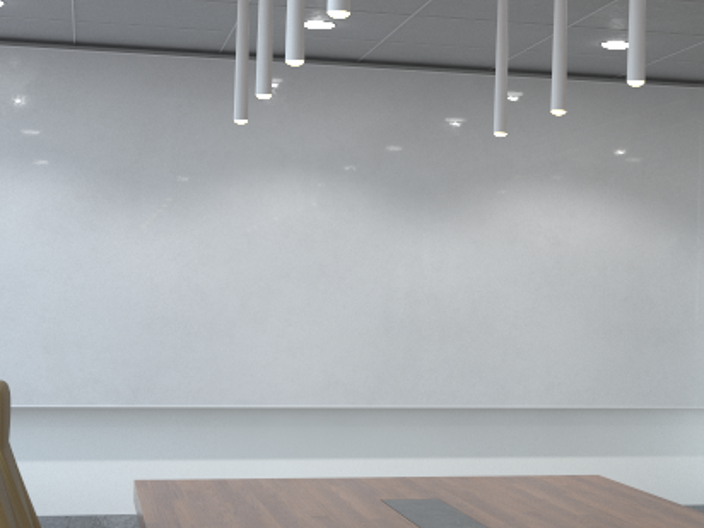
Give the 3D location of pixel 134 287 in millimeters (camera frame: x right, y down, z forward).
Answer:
(-1506, 169, 10753)

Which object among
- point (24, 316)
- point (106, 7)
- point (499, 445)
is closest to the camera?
point (106, 7)

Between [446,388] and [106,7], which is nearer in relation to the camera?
[106,7]

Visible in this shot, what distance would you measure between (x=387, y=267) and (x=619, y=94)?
222cm

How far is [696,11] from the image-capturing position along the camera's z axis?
8811 mm

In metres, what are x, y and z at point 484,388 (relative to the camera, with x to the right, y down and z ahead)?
(0.98, 0.92, 11.17)

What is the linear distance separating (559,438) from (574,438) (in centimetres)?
12

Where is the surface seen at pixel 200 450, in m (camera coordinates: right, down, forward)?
(-1.08, 1.34, 11.01)

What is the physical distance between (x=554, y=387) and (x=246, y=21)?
15.4 ft

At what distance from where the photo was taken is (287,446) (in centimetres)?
1112

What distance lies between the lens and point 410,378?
36.3 feet

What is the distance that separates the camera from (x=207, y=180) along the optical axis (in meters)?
10.9

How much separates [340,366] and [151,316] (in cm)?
139

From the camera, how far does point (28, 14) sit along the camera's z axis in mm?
9759

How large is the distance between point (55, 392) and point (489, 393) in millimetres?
3091

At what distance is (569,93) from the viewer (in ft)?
37.1

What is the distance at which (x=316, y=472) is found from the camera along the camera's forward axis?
36.6 ft

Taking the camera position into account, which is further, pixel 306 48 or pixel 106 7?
pixel 306 48

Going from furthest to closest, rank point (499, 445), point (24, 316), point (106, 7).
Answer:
point (499, 445), point (24, 316), point (106, 7)

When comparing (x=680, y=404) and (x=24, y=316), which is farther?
(x=680, y=404)

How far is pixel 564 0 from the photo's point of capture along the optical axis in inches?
268

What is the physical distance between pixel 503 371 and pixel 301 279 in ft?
5.40

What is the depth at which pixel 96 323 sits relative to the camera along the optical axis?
35.1ft
